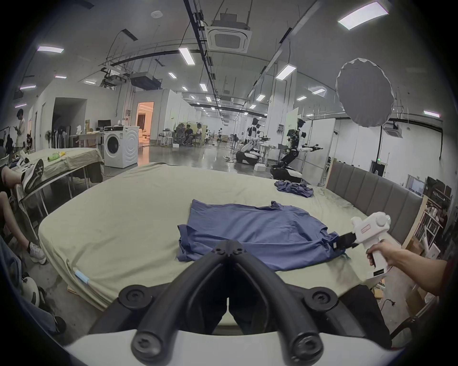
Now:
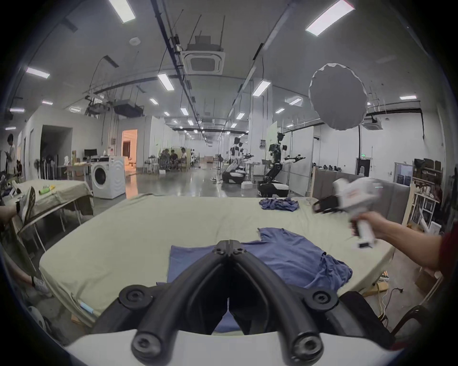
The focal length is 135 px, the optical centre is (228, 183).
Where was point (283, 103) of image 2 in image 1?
[306, 90]
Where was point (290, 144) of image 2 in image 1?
[309, 133]
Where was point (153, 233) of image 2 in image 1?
[164, 199]
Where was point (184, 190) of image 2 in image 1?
[195, 165]
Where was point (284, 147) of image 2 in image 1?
[303, 134]
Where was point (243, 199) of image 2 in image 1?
[259, 178]
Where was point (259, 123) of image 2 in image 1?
[279, 107]
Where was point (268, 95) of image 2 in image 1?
[291, 80]
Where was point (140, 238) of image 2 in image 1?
[149, 204]
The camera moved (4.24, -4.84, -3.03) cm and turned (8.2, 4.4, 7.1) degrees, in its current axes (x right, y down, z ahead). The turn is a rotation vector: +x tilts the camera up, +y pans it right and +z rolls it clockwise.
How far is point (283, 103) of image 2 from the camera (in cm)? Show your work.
Match in image 1: (306, 90)
Lens distortion: too large to triangulate
Depth by eye ~ 721.7 cm
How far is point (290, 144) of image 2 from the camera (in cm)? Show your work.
Match in image 1: (309, 133)
Lens distortion: too large to triangulate
Depth by eye ~ 366.6 cm
